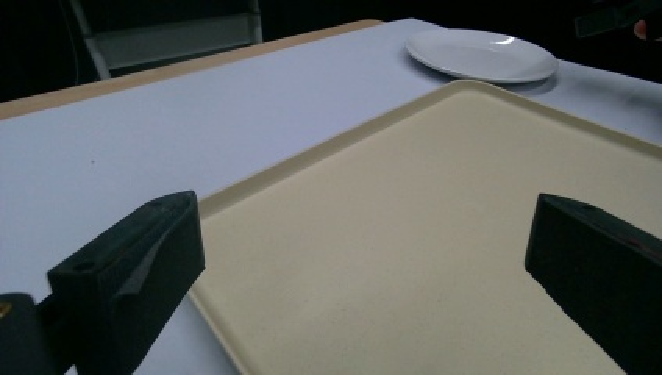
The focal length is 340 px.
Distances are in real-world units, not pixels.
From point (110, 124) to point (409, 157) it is 28.7 centimeters.
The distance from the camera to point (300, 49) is 50.2 centimeters.
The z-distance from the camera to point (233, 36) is 156.5 centimeters.
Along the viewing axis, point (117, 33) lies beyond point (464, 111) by 98.4 centimeters.
